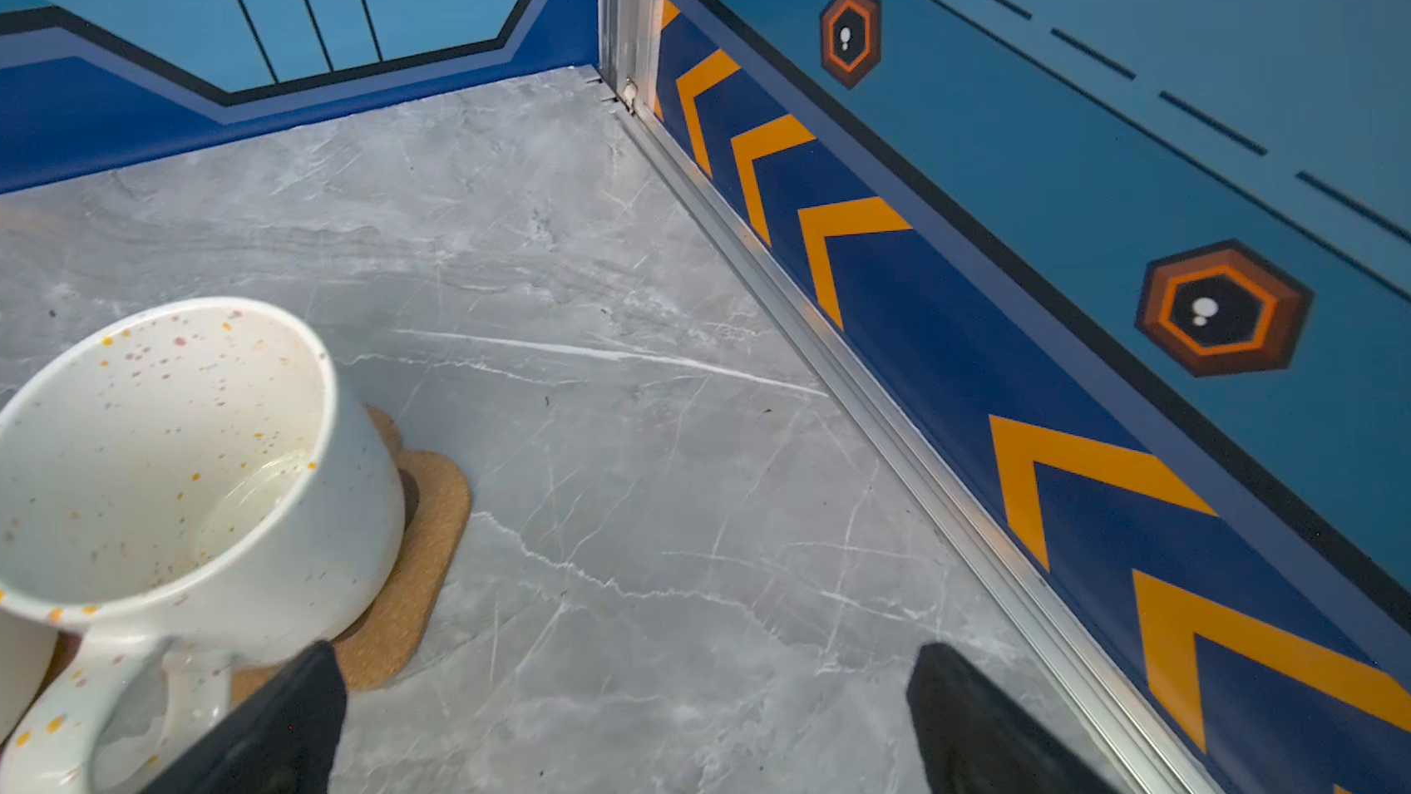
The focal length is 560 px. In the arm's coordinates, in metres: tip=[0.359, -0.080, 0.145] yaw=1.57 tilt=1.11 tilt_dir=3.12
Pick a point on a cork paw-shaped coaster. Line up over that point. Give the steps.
Cork paw-shaped coaster: at (379, 643)
Spot straight below the gripper: (615, 740)
Error right in the image ≈ -0.090 m
Error up in the image ≈ 0.029 m
Image right, in the arm's axes = (cos(yaw), sin(yaw)) = (cos(1.57), sin(1.57)) = (0.001, 1.000)
Image up, in the arm's axes = (-sin(yaw), cos(yaw)) = (-1.000, 0.001)
Move = error right * image right + error up * image up = -0.090 * (0.001, 1.000) + 0.029 * (-1.000, 0.001) = (-0.029, -0.090) m
New position = tip + move = (0.359, -0.080) + (-0.029, -0.090) = (0.330, -0.170) m
Distance to move = sqrt((-0.029)^2 + (-0.090)^2) = 0.095 m
Already lined up (within 0.02 m)? 0.095 >= 0.02, so no
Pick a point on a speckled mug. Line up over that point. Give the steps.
Speckled mug: at (180, 505)
Spot straight below the gripper: (615, 740)
Error right in the image ≈ -0.167 m
Error up in the image ≈ 0.070 m
Image right, in the arm's axes = (cos(yaw), sin(yaw)) = (cos(1.57), sin(1.57)) = (0.001, 1.000)
Image up, in the arm's axes = (-sin(yaw), cos(yaw)) = (-1.000, 0.001)
Move = error right * image right + error up * image up = -0.167 * (0.001, 1.000) + 0.070 * (-1.000, 0.001) = (-0.070, -0.167) m
New position = tip + move = (0.359, -0.080) + (-0.070, -0.167) = (0.289, -0.247) m
Distance to move = sqrt((-0.070)^2 + (-0.167)^2) = 0.181 m
Already lined up (within 0.02 m)? 0.181 >= 0.02, so no
